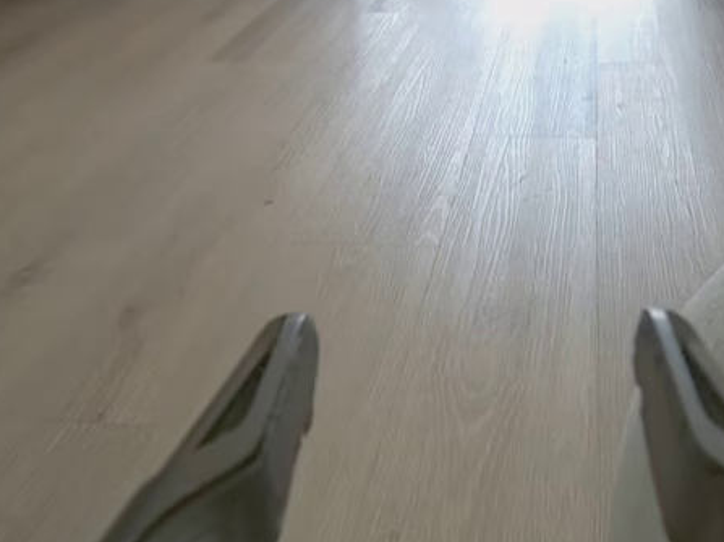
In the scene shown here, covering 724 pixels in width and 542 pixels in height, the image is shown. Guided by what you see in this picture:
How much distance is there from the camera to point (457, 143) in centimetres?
117.8

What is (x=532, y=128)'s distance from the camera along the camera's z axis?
1.187 meters

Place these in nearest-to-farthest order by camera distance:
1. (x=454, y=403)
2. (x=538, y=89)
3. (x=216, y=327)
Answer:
(x=454, y=403), (x=216, y=327), (x=538, y=89)

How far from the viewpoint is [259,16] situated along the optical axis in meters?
1.810

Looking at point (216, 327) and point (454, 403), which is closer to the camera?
point (454, 403)

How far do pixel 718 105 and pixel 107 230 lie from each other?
2.959ft

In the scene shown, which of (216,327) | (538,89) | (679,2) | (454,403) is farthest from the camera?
(679,2)

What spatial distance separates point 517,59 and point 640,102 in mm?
285

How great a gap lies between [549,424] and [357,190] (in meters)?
0.491

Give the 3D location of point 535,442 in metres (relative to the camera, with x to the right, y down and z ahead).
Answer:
(0.149, 0.147, 0.690)

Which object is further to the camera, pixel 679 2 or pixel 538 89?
pixel 679 2

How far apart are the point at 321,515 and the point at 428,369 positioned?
0.182 m

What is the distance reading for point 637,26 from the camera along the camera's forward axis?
1512 mm

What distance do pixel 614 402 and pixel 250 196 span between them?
592 mm

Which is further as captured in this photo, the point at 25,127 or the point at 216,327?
the point at 25,127

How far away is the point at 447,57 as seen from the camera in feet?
4.852

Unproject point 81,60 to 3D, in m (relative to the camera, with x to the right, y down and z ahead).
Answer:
(-0.555, -0.424, 1.668)

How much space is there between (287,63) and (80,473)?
0.980m

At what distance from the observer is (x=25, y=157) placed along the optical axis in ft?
4.290

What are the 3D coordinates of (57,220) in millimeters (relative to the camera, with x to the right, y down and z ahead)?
(-397, -68, 1121)

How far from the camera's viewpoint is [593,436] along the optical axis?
682 millimetres

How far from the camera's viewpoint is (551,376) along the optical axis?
751 millimetres

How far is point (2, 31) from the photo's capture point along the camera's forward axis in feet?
6.252
